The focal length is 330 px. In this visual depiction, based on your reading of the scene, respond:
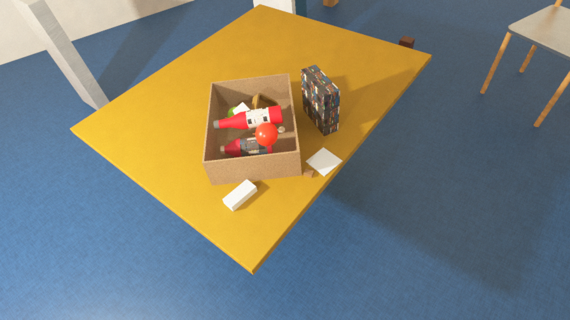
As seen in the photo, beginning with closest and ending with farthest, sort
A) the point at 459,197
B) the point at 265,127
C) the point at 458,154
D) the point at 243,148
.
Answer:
the point at 265,127 < the point at 243,148 < the point at 459,197 < the point at 458,154

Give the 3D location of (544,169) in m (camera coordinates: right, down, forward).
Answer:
(1.394, 0.049, 1.795)

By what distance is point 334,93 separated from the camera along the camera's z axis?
1.08 metres

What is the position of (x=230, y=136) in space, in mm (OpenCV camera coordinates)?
(-202, -86, 1245)

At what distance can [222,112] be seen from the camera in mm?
1338

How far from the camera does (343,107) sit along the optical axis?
4.252 feet

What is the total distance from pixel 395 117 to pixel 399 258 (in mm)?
953

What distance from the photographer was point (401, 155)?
1.94 meters

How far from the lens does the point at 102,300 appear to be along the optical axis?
5.109 ft

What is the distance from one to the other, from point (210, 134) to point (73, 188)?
1.34m

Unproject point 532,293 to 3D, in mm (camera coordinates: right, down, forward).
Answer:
(1044, 564, 1410)

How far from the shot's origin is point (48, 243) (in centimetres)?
177.7

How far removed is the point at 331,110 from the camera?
1129 mm

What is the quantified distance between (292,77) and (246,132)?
1.201ft

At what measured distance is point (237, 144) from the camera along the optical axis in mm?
1128

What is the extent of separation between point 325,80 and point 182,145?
1.879ft

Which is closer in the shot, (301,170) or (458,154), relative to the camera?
(301,170)

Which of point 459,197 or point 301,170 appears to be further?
point 459,197

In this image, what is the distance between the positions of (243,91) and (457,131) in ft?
4.59

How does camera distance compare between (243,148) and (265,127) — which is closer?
(265,127)

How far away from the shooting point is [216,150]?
1.21 meters

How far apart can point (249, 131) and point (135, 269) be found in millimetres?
960

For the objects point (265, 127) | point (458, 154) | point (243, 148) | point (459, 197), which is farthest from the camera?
point (458, 154)
